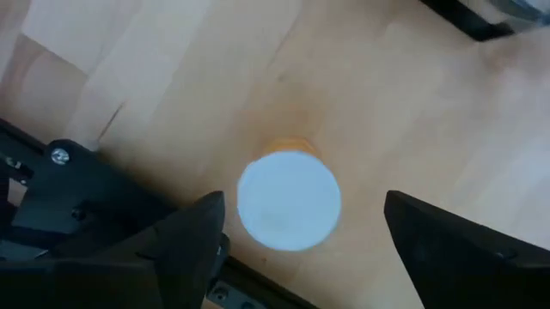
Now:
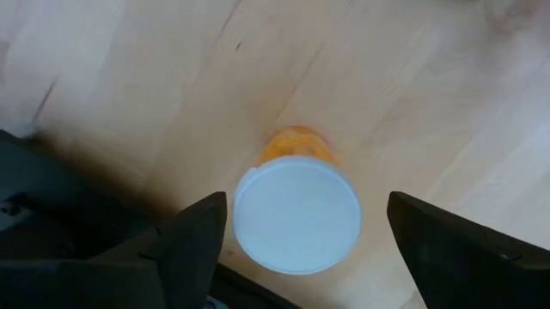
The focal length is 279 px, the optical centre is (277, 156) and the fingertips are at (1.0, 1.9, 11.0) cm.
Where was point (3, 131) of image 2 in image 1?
[79, 146]
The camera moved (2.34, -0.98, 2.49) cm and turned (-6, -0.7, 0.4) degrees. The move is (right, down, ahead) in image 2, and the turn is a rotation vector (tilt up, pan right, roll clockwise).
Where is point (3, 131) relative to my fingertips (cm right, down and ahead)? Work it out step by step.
Match in image 1: (79, 146)
Lens distortion: small
With the camera's turn undone = (79, 146) rotated by (6, 0.7, -0.4) degrees = (82, 118)
Parallax in x = 82 - 3 = 79 px
Pixels from centre = 82 - 277 = -195 px
Depth = (focal length * move right - pixels from centre * move ahead) / parallax = (279 * 2.34 - (-195) * 2.49) / 79 = (652.86 - (-485.55)) / 79 = 1138.41 / 79 = 14.4 cm
Right of the camera ~ -14.4 cm
Down from the camera ~ -1.3 cm
From the fingertips = (right, down, depth) - fingertips = (-14.4, -1.3, 14.4) - (1.0, 1.9, 11.0) = (-15.4, -3.2, 3.4) cm
Is that point where the fingertips would close? no
